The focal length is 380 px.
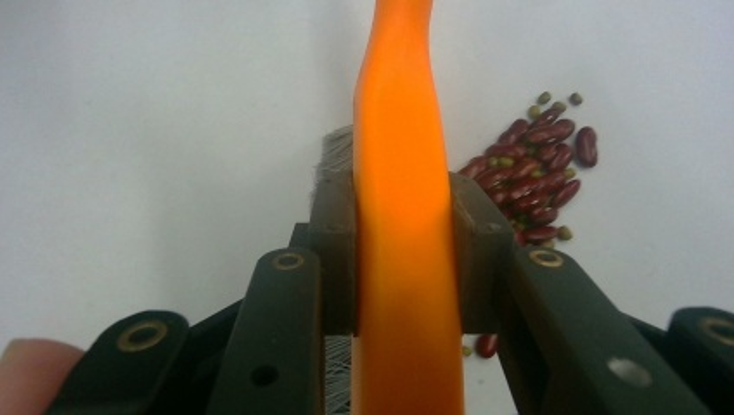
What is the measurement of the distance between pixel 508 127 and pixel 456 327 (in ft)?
0.360

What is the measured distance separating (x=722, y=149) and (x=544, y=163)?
7.3cm

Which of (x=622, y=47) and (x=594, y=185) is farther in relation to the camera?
(x=622, y=47)

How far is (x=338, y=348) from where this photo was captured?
0.118 meters

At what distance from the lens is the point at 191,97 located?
17.3 cm

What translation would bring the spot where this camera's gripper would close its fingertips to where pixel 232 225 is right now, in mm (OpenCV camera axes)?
(-63, 1, 40)

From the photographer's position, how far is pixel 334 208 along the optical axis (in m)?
0.082

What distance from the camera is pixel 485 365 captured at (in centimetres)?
13.1

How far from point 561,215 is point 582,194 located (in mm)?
13

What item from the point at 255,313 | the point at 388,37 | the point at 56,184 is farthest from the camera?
the point at 56,184

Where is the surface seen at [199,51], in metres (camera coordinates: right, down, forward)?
(-0.080, -0.076, 0.181)

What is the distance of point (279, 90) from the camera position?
171 millimetres

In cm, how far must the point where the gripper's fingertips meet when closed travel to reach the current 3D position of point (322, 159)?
6.0

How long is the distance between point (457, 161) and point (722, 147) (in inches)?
4.23

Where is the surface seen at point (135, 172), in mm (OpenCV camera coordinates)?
(-100, -15, 162)

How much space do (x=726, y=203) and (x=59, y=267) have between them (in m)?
0.264

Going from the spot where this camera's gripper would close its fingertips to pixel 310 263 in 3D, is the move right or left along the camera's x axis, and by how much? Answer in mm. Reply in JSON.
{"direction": "left", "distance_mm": 19}

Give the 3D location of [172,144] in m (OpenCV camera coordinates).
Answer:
(-0.086, -0.028, 0.166)

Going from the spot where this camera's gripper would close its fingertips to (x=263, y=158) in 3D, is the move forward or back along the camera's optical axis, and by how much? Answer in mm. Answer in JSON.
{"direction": "forward", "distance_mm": 49}

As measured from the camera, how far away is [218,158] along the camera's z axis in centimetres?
16.2

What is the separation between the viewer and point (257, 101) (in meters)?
0.170

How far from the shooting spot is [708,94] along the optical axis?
0.160 meters

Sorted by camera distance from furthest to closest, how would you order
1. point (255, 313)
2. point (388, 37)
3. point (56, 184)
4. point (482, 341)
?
point (56, 184) > point (482, 341) > point (388, 37) > point (255, 313)

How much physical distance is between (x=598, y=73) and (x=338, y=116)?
4.60 inches

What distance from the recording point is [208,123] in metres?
0.168

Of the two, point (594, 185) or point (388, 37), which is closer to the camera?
point (388, 37)
